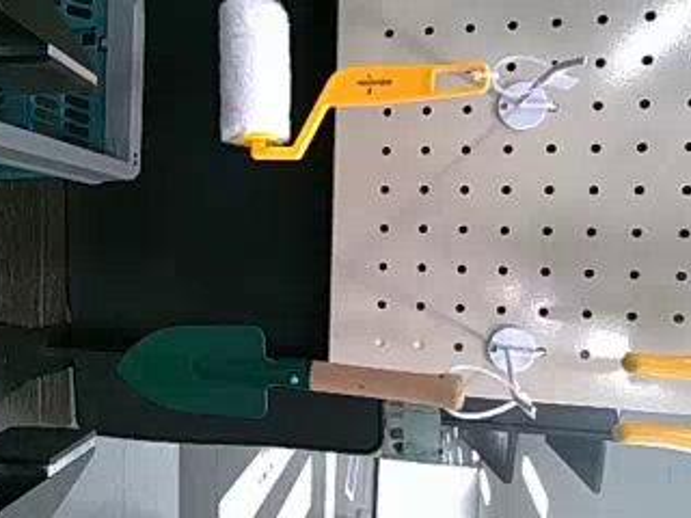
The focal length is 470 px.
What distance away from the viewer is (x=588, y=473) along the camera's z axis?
7.027 ft

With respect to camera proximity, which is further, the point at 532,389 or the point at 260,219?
the point at 260,219

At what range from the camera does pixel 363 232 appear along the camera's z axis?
0.357m

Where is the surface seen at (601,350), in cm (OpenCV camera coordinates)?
(17.9, 6.5, 33.4)

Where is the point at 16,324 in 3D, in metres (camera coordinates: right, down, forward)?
(-0.278, 0.056, 0.379)

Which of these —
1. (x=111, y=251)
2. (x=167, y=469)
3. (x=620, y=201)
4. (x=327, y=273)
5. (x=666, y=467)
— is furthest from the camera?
(x=666, y=467)

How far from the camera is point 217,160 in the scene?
39.7cm

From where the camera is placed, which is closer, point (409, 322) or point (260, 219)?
point (409, 322)

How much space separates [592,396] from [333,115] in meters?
0.287

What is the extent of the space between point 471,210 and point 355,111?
11.5 cm

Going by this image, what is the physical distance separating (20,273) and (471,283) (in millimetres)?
368

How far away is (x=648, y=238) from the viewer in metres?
0.326

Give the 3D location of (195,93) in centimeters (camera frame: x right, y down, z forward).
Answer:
(-12.9, -14.2, 39.5)

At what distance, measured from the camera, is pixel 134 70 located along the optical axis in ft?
0.923

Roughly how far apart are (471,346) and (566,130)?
0.167 metres

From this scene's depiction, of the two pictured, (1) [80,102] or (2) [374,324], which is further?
(2) [374,324]

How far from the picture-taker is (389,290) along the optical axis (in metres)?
0.356

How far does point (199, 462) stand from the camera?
2.273 m

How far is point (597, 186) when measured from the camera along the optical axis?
331 millimetres

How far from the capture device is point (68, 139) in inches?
11.33

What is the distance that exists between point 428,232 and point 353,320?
0.088 meters

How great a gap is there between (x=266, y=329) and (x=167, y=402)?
12.1 cm

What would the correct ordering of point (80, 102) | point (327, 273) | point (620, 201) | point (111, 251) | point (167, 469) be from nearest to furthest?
point (80, 102), point (620, 201), point (327, 273), point (111, 251), point (167, 469)
